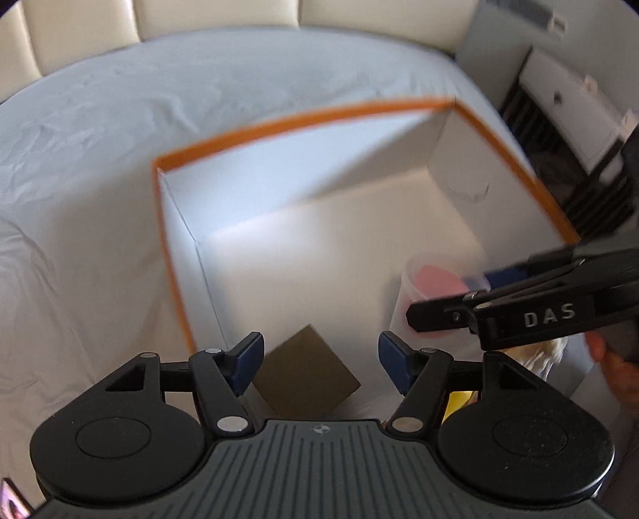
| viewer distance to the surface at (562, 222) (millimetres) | 191 |
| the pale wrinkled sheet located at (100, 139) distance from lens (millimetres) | 349 |
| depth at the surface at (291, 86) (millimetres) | 425 |
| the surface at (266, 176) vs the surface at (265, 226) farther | surface at (265, 226) |
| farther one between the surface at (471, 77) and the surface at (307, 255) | surface at (471, 77) |
